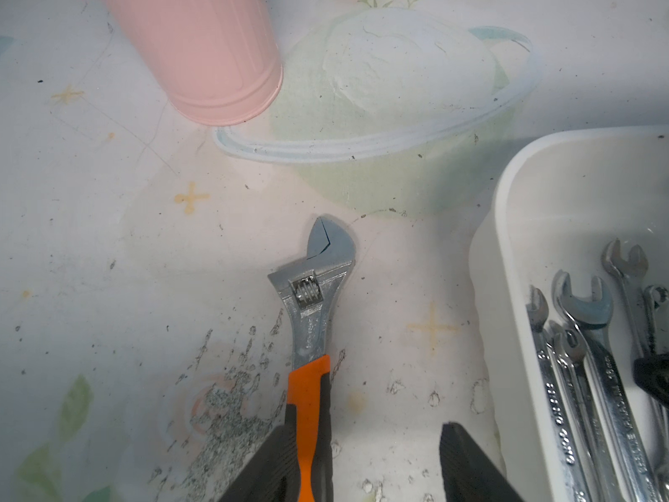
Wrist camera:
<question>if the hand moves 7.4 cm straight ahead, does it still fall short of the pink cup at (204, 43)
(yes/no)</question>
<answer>yes</answer>
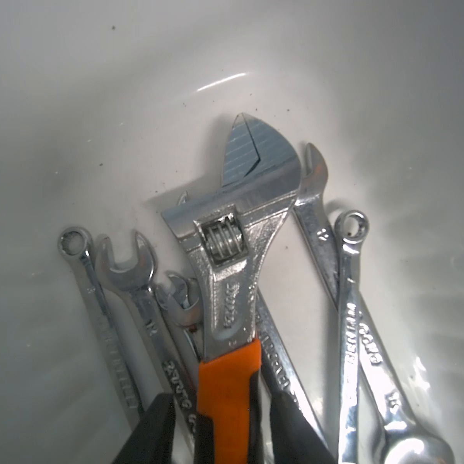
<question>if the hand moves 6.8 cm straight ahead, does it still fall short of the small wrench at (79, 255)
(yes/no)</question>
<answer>no</answer>
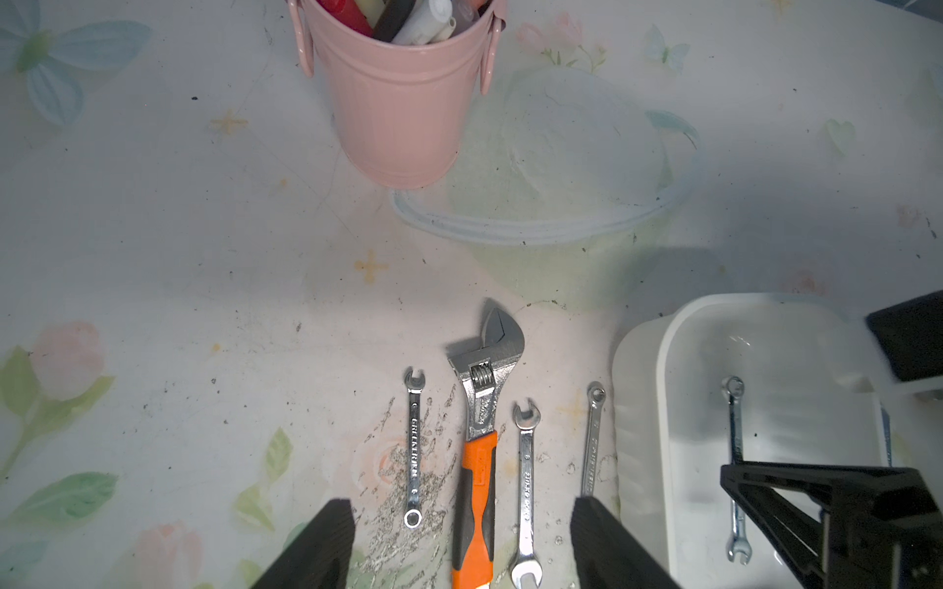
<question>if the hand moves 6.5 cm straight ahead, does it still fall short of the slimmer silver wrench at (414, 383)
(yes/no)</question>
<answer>yes</answer>
